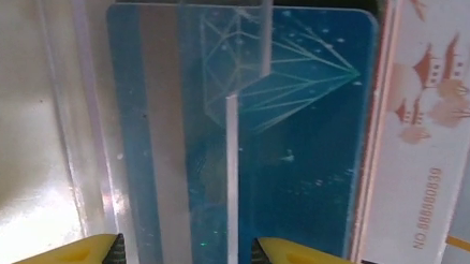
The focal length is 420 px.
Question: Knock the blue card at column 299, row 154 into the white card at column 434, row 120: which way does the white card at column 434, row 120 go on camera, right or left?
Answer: Right.

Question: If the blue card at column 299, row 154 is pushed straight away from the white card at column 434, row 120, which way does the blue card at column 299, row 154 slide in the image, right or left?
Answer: Left.

